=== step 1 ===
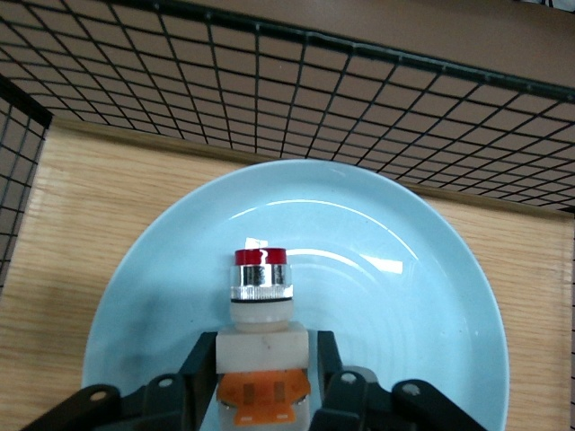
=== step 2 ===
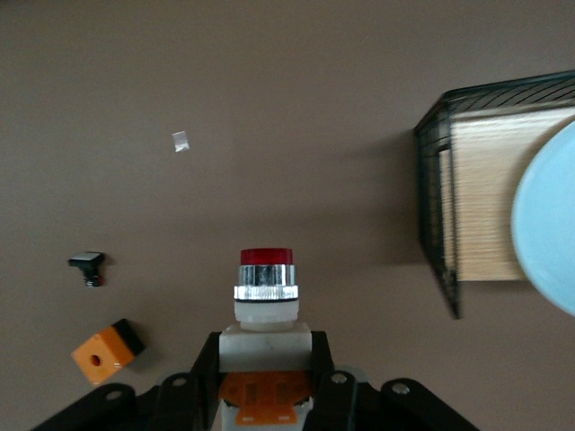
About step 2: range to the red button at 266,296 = 15.3 centimeters
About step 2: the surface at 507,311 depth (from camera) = 46.4 centimeters
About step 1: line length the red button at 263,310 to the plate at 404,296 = 7.8 centimeters
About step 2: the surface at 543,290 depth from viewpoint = 29.0 centimeters
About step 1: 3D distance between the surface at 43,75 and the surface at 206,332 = 32.3 centimeters
